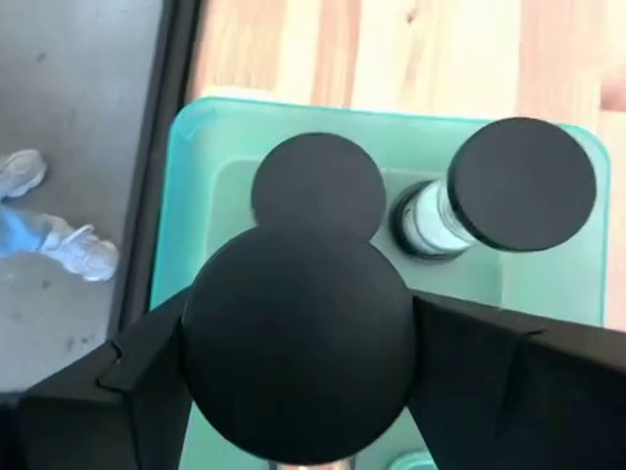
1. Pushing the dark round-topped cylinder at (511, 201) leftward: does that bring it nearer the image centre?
Yes
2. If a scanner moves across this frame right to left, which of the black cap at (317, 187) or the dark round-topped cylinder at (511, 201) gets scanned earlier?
The dark round-topped cylinder
